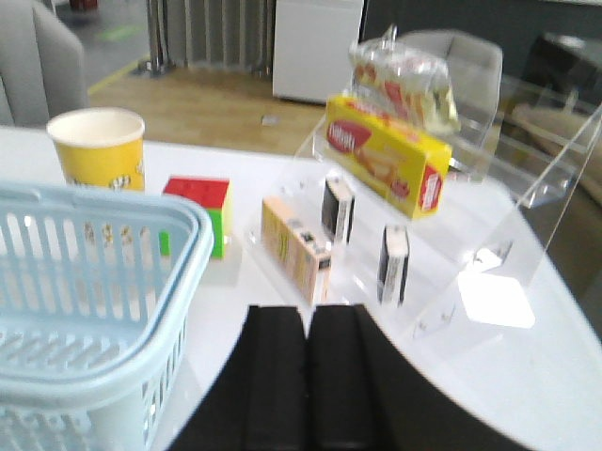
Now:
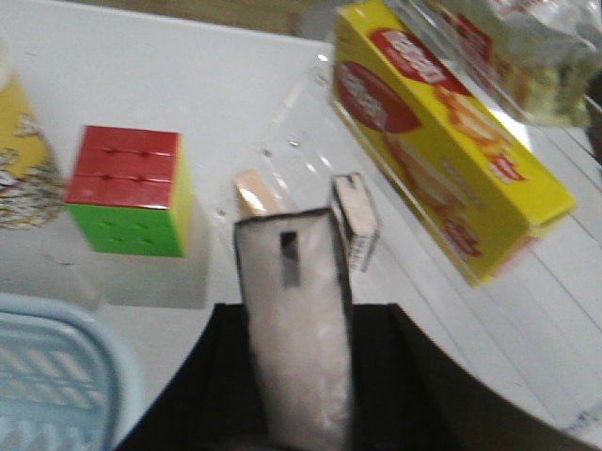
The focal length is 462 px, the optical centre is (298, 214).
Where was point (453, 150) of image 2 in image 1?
[388, 139]
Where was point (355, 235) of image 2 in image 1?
[339, 203]
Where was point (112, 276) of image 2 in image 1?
hidden
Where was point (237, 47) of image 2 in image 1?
[262, 161]
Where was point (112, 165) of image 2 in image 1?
[187, 189]
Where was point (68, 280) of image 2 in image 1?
hidden
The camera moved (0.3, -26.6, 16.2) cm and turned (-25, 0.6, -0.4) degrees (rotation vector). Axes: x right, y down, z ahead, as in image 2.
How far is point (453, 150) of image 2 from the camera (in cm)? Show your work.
Same point in image 1: (388, 139)
Lens distortion: small
With the camera's turn undone = (388, 139) rotated by (25, -0.6, 0.4) degrees = (401, -99)
Parallax in y = -99 − 150 = -249 px
Pixels from centre = -99 − 214 = -313 px
Depth = (focal length × move down − pixels from centre × move ahead) / parallax = (462 × (-26.6) − (-313) × 16.2) / (-249) = (-12289.2 − (-5070.6)) / (-249) = -7218.6 / (-249) = 29.0 cm
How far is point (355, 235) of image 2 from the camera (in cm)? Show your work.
Same point in image 1: (339, 203)
Lens distortion: small
With the camera's turn undone = (339, 203) rotated by (25, -0.6, 0.4) degrees = (339, -15)
Parallax in y = -15 − 235 = -250 px
Pixels from centre = -15 − 214 = -229 px
Depth = (focal length × move down − pixels from centre × move ahead) / parallax = (462 × (-26.6) − (-229) × 16.2) / (-250) = (-12289.2 − (-3709.8)) / (-250) = -8579.4 / (-250) = 34.3 cm
